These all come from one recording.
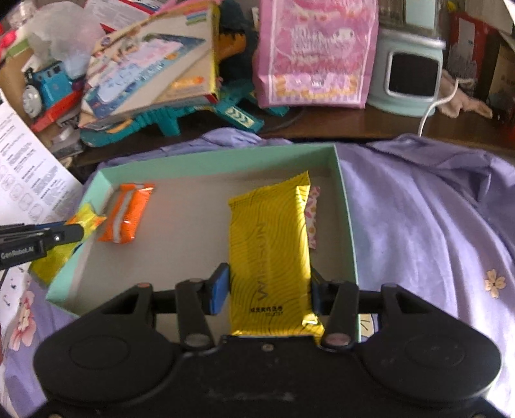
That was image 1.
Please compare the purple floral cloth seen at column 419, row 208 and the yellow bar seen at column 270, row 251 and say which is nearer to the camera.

The yellow bar

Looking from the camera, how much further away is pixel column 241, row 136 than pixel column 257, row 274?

Approximately 25.1 cm

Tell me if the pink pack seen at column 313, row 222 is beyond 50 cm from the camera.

No

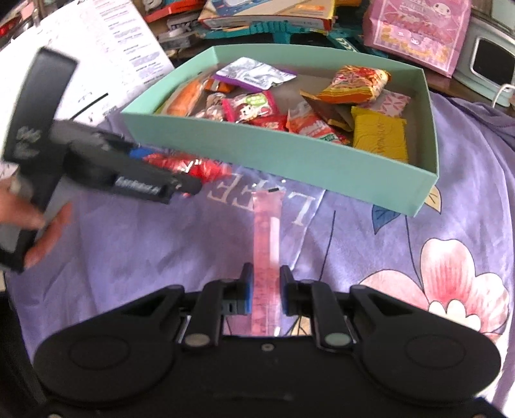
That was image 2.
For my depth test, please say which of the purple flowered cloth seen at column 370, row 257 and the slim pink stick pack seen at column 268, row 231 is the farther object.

The purple flowered cloth

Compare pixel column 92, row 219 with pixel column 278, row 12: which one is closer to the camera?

Pixel column 92, row 219

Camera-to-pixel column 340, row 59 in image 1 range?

Approximately 32.8 cm

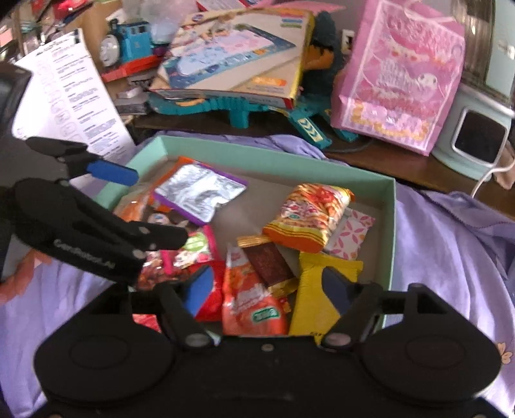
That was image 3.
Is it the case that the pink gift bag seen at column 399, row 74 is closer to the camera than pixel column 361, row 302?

No

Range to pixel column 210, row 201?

Approximately 30.6 cm

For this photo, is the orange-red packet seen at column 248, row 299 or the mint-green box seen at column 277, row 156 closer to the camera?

The orange-red packet

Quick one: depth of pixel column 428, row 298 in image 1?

Approximately 21.1 cm

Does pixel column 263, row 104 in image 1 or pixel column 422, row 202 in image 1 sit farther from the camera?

Pixel column 263, row 104 in image 1

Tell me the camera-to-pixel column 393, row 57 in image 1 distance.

Approximately 31.7 cm

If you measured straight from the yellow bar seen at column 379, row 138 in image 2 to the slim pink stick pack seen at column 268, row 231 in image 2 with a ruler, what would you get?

Approximately 16.3 cm

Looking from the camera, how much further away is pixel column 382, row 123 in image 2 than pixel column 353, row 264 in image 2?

Approximately 5.8 cm

